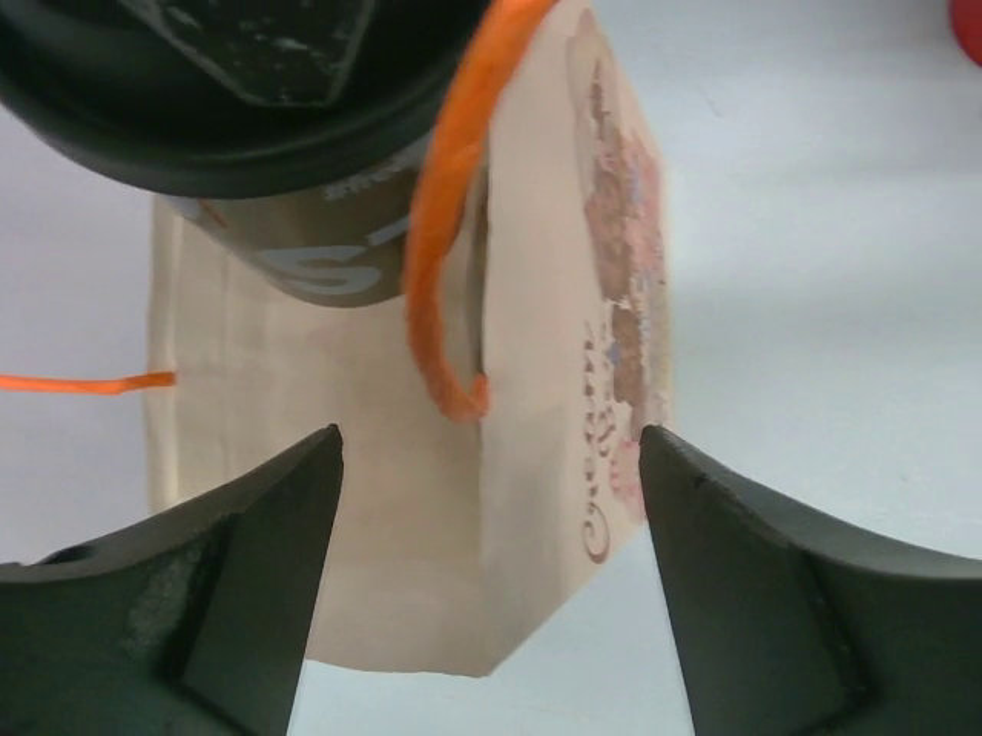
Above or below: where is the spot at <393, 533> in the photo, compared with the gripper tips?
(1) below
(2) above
1
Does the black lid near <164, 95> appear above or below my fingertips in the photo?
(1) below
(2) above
2
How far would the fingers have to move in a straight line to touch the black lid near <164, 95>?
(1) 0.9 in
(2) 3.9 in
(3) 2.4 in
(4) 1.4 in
2
